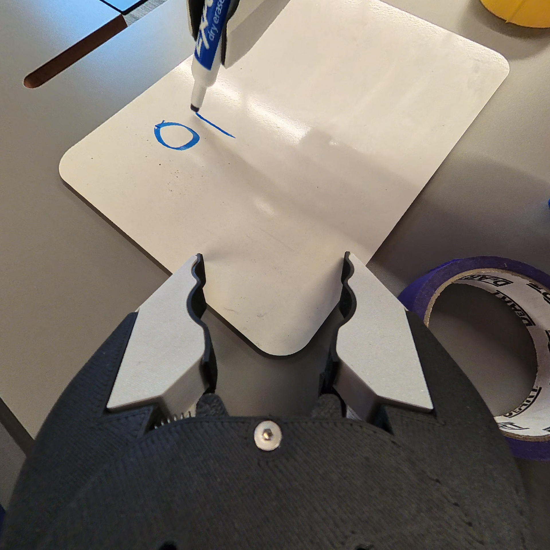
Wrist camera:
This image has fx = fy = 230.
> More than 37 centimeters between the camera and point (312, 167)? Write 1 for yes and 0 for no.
0
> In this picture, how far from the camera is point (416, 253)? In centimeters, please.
15.5
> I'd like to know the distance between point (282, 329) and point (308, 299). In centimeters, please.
2.5
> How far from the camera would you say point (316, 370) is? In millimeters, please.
135
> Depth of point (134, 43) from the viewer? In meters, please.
0.216
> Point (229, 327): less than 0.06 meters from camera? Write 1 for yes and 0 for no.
0
